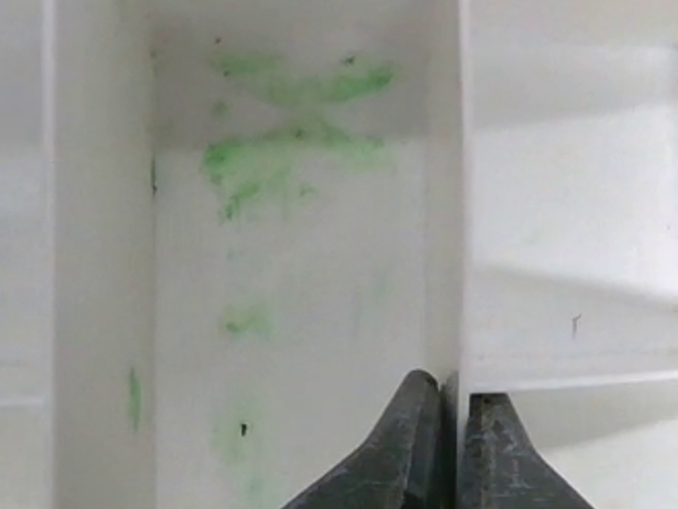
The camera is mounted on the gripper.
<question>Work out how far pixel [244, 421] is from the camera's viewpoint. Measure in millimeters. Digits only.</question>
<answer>179</answer>
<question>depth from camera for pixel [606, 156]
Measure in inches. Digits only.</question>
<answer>6.5</answer>
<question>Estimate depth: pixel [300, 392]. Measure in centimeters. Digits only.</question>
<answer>17.8</answer>
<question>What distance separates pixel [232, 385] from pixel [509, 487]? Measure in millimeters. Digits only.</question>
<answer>94</answer>
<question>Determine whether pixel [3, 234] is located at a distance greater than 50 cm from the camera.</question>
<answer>no</answer>
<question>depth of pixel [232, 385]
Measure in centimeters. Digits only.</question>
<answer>17.8</answer>
